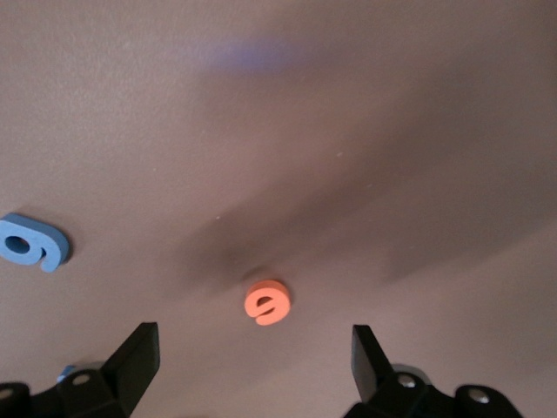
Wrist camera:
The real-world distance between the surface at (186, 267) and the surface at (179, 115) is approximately 8 centimeters.
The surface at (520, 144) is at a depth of 17 centimeters.
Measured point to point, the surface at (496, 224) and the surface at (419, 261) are 5 centimeters apart.
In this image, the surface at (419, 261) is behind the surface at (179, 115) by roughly 4 centimeters.
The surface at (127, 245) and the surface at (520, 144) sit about 21 centimeters from each other.
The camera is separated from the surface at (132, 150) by 16 centimeters.
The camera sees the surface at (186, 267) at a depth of 19 centimeters.
